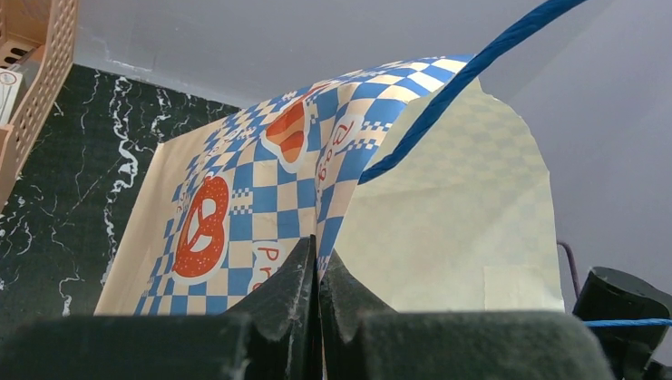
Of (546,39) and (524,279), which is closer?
(524,279)

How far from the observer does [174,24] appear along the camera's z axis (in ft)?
2.02

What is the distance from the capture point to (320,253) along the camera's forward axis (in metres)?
0.12

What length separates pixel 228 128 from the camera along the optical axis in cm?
20.6

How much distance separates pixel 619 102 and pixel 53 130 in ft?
3.03

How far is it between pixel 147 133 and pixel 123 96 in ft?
0.27

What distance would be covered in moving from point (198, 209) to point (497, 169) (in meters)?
0.17

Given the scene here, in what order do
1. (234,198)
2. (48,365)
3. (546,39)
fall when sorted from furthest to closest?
(546,39)
(234,198)
(48,365)

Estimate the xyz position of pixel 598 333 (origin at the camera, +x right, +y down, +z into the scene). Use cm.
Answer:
(24.1, 13.2, 36.1)

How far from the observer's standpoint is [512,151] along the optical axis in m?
0.23

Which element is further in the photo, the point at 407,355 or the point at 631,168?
the point at 631,168

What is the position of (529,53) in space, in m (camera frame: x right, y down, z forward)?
(0.405, -0.287, 0.841)

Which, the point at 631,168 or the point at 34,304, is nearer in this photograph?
the point at 34,304

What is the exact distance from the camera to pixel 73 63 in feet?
1.93

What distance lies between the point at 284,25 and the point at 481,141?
53.3 cm

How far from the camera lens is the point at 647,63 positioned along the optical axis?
0.71 meters

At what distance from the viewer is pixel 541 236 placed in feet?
0.83

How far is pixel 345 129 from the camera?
0.15m

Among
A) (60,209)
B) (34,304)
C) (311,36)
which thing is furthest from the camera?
(311,36)

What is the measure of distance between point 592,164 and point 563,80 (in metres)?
0.20

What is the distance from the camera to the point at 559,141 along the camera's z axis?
0.81 meters

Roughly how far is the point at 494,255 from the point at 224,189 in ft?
0.59

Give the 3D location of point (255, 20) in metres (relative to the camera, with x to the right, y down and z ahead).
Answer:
(-0.133, -0.278, 0.645)
